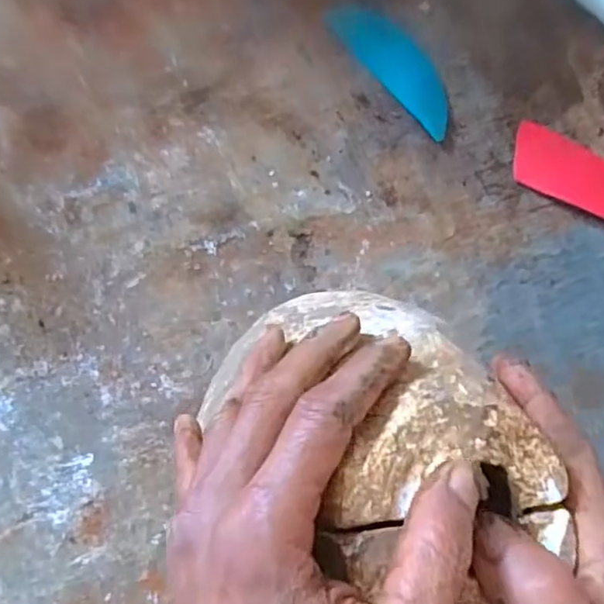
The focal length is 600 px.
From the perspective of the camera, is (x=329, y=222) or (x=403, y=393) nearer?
(x=403, y=393)

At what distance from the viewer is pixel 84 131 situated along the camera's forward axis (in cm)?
41.8

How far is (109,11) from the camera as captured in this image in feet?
1.388

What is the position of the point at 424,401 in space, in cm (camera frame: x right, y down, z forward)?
(4.3, 3.5, 21.3)

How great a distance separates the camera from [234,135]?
433 mm

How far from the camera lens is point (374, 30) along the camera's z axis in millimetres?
447

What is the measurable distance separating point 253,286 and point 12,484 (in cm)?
21.1

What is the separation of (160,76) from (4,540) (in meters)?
0.336

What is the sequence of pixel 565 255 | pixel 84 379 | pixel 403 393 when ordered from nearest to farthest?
pixel 403 393 < pixel 84 379 < pixel 565 255

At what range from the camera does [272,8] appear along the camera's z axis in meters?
0.437

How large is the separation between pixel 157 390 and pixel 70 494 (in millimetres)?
90

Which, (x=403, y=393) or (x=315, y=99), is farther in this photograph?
(x=315, y=99)

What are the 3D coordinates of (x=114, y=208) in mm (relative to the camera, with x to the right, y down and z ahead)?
(-132, -65, 422)

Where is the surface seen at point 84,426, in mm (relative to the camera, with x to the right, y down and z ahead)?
(-149, 85, 414)

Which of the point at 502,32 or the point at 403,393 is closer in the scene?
the point at 403,393

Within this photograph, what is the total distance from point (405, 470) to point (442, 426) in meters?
0.021

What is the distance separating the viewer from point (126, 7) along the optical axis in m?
0.425

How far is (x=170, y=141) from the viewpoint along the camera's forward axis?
42.6cm

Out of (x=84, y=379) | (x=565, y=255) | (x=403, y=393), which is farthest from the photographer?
(x=565, y=255)

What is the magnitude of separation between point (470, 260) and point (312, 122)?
156 mm

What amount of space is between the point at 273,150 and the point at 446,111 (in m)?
0.133

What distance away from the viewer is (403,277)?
44.6 cm

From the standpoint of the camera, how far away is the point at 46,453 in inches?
16.19
